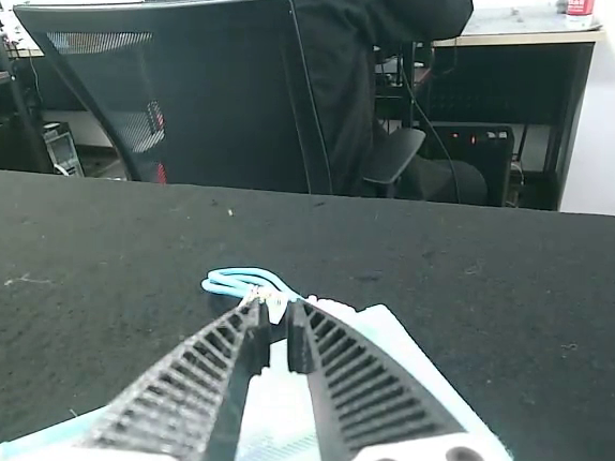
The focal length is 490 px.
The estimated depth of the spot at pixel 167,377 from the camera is 9.6cm.
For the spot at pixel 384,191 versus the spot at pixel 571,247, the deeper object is the spot at pixel 384,191.
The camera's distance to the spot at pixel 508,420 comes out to 23.0cm.
